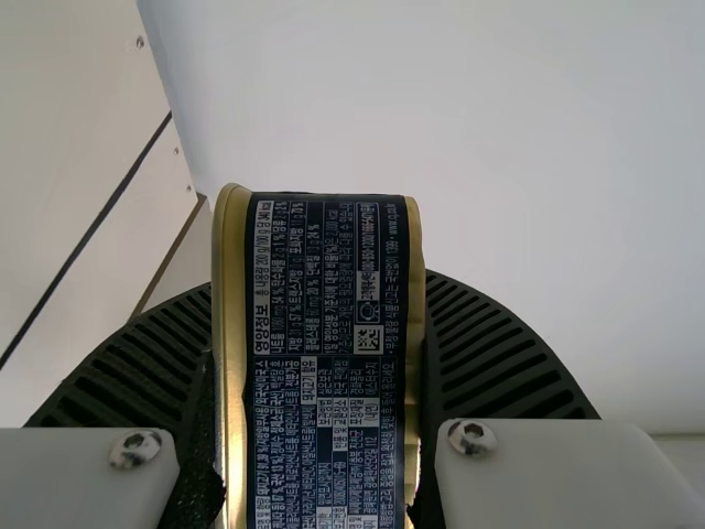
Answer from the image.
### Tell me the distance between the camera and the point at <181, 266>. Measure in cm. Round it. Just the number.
99

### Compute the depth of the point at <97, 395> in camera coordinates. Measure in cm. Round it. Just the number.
8

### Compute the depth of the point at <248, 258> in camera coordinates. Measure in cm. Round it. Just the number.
9

